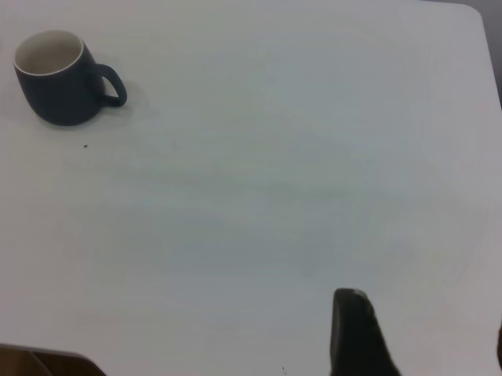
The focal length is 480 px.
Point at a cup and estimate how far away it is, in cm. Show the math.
Location: (60, 76)
Opposite edges: (24, 93), (95, 63)
Size in the image = √((95 − 24)² + (93 − 63)²) = 77 px
Real size ≈ 8.8 cm
Distance from the camera = focal length × real size / size in the image = 480 × 8.8 / 77 = 54.9 cm
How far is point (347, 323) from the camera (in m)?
0.105
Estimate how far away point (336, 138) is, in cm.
59.2
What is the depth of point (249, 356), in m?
0.451
